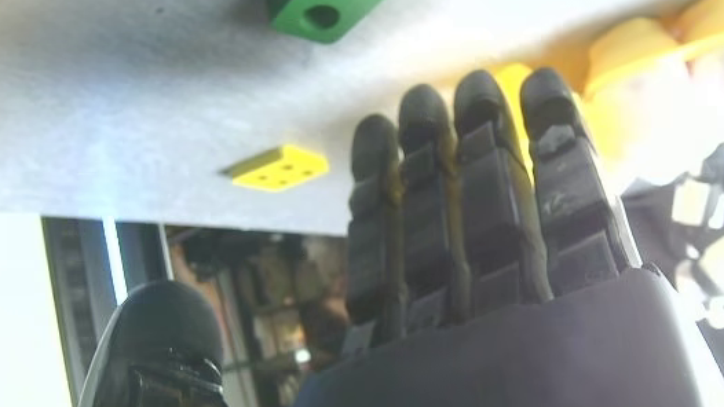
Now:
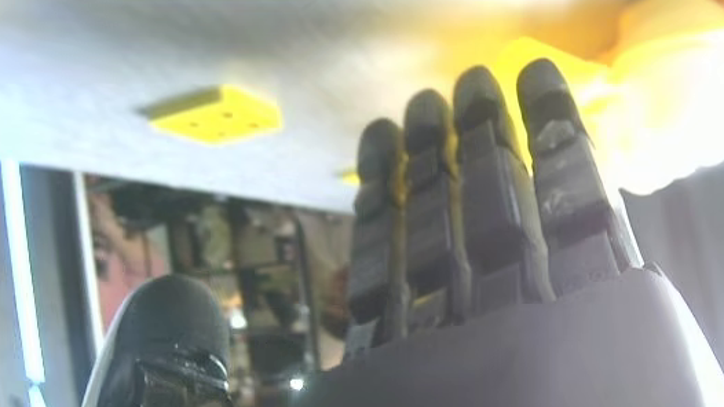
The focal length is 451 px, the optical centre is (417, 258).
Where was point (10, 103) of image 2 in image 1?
[131, 177]
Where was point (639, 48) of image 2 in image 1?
[603, 77]
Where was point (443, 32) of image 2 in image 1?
[446, 84]
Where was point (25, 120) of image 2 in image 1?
[139, 188]
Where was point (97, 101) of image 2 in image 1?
[191, 168]
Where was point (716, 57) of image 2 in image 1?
[667, 75]
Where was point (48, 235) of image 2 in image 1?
[142, 281]
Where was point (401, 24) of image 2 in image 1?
[412, 84]
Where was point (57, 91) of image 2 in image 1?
[164, 165]
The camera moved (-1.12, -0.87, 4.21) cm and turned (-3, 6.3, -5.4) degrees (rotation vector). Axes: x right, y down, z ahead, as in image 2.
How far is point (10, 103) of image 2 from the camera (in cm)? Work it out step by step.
In image 1: (131, 177)
Lens distortion: too large to triangulate
Estimated depth ≈ 16.3 cm
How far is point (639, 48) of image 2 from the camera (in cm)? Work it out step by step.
In image 1: (603, 77)
Lens distortion: small
Without the rotation = (603, 77) rotated by (3, -6.3, 5.4) degrees = (567, 73)
Parallax in x = 567 - 639 = -72 px
Pixels from centre = 567 - 417 = 150 px
Depth = (focal length × move right - pixels from centre × move ahead) / parallax = (451 × (-1.12) - 150 × 4.21) / (-72) = (-505.12 - 631.5) / (-72) = -1136.62 / (-72) = 15.8 cm
